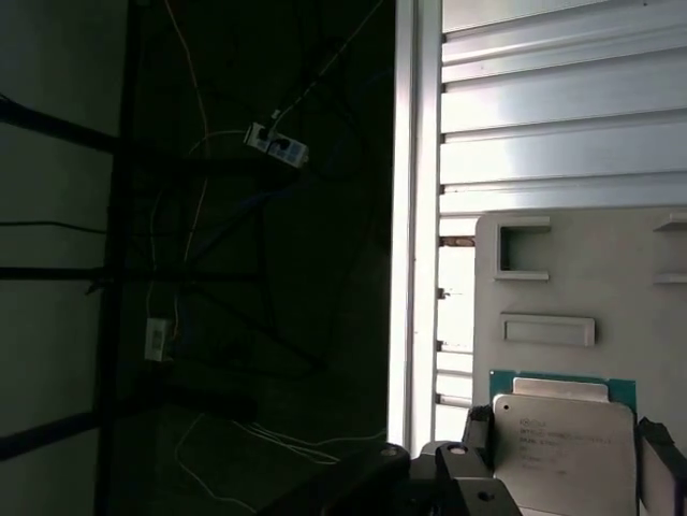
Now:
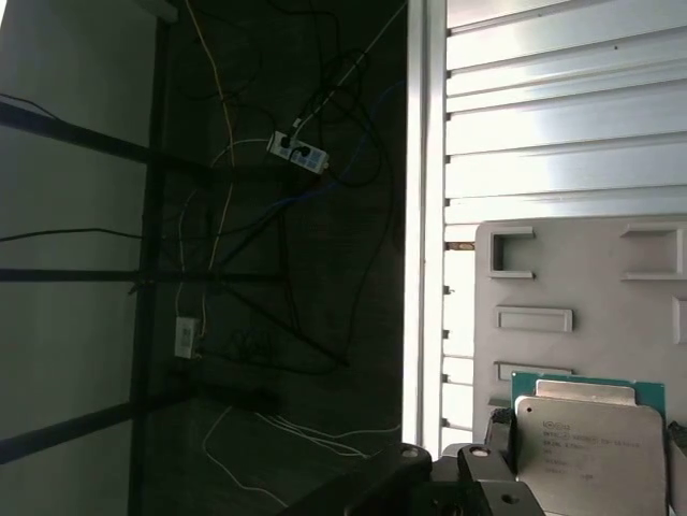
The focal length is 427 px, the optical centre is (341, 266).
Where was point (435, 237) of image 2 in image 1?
[427, 230]
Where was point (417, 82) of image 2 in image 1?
[407, 46]
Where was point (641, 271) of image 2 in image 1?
[679, 273]
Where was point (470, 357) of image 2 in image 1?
[469, 374]
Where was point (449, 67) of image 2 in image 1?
[445, 29]
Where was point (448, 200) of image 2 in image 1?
[443, 187]
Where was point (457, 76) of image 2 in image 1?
[455, 41]
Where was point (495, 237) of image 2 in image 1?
[502, 230]
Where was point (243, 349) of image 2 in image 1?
[216, 352]
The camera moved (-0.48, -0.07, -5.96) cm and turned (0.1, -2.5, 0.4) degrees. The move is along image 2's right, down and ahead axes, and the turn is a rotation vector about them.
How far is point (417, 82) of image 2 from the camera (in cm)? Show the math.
Same point in image 1: (407, 46)
Lens distortion: small
Corrected for the turn = (407, 46) rotated by (-0.1, 2.5, -0.4) degrees = (425, 45)
Parallax in y = 45 − 82 = -37 px
Pixels from centre = 45 − 266 = -221 px
Depth = (focal length × move down − pixels from centre × move ahead) ÷ parallax = (427 × (-0.07) − (-221) × (-5.96)) ÷ (-37) = (-29.89 − 1317.16) ÷ (-37) = -1347.05 ÷ (-37) = 36.4 cm
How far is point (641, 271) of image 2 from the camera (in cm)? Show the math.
Same point in image 1: (679, 273)
Lens distortion: small
Corrected for the turn = (679, 273) rotated by (-0.1, 2.5, -0.4) degrees = (710, 272)
Parallax in x = 710 − 641 = 69 px
Pixels from centre = 710 − 341 = 369 px
Depth = (focal length × move right − pixels from centre × move ahead) ÷ parallax = (427 × (-0.48) − 369 × (-5.96)) ÷ 69 = (-204.96 − (-2199.24)) ÷ 69 = 1994.28 ÷ 69 = 28.9 cm
